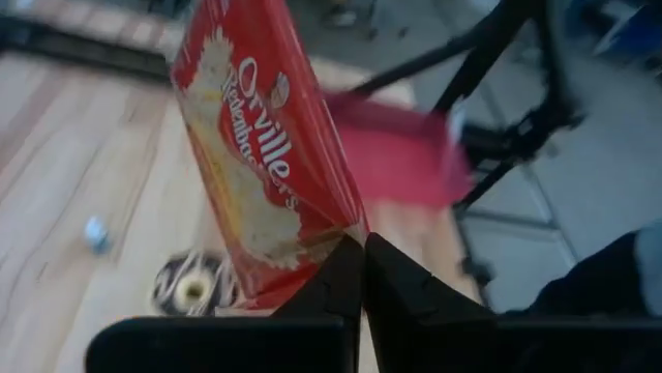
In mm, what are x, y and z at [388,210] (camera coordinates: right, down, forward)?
(92, 35, 562)

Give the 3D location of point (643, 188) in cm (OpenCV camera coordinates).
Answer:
(255.3, -1.3, 272.0)

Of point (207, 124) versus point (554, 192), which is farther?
point (554, 192)

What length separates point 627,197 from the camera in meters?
2.538

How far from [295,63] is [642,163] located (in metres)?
4.071

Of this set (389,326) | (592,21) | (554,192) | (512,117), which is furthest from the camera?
(592,21)

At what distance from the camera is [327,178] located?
10.9cm

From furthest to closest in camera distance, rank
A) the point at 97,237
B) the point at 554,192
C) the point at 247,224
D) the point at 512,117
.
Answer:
1. the point at 512,117
2. the point at 554,192
3. the point at 97,237
4. the point at 247,224

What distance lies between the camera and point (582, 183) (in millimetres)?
2463

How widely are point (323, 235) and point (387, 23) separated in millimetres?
3493

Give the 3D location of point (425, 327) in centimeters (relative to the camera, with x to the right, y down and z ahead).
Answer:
(1.5, 2.2, 5.4)

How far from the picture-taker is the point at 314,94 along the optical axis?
0.116 m

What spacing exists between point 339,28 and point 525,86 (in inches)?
74.71

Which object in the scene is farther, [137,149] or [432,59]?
[432,59]

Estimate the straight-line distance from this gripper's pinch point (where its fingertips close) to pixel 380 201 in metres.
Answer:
0.465

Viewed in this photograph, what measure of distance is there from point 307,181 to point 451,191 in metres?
0.486

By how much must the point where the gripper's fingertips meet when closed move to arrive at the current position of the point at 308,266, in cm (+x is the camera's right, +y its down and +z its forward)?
(-1.9, 0.8, 1.0)

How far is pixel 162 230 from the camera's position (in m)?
0.421

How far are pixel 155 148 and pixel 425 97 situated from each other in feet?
1.706

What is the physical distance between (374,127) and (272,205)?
0.554 meters

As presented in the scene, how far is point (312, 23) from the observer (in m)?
2.703

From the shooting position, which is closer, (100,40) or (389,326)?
(389,326)

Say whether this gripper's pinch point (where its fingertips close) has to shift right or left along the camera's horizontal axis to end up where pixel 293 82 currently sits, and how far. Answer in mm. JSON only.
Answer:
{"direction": "left", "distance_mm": 24}

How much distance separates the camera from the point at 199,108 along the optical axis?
0.511 feet

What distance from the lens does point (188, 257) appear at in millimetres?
346

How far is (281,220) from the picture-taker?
12.6 centimetres

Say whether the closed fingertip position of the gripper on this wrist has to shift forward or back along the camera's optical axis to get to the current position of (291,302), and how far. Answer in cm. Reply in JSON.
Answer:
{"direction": "back", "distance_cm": 4.6}
